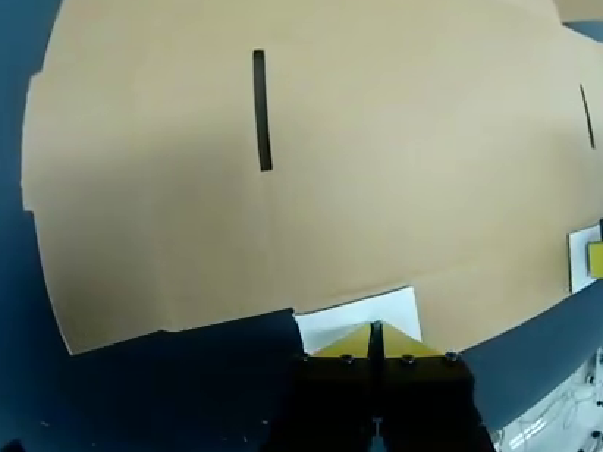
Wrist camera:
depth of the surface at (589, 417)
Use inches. ~41.5 inches
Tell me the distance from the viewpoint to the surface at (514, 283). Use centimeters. ~11.4 centimeters
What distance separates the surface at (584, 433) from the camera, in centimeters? ~105.3 centimeters
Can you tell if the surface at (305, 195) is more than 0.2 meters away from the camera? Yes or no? No
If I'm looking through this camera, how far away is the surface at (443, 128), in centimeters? ~11.1 centimeters
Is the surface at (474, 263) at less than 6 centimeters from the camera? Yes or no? No
